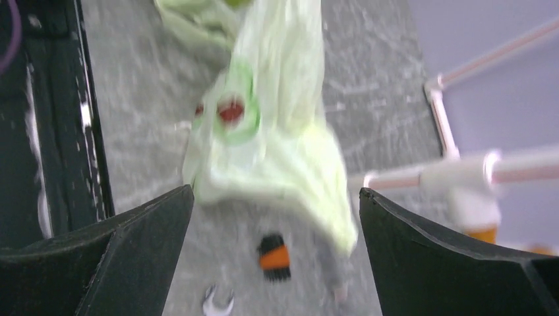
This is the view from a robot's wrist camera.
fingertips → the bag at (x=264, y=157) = 6.4 centimeters
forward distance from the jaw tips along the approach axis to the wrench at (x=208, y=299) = 2.7 centimeters
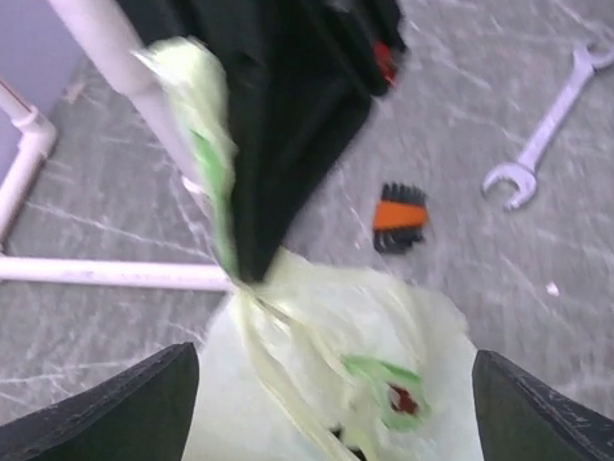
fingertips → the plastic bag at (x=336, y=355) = 8.5 centimeters
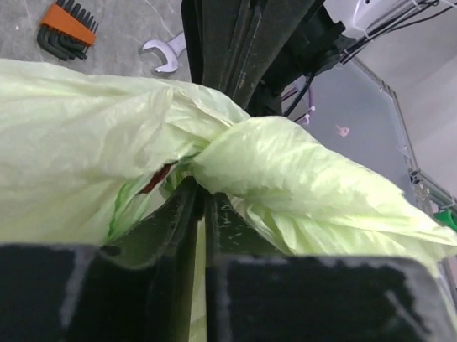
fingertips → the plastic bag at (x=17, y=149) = 7.8 centimeters
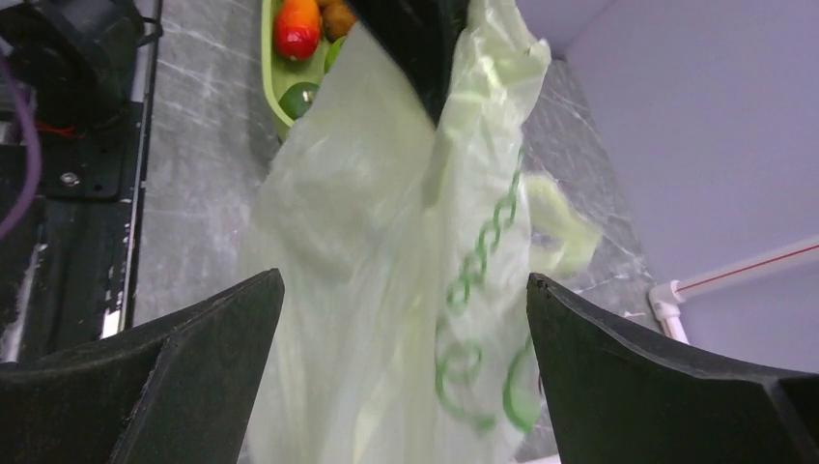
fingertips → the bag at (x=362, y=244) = 4.0 centimeters
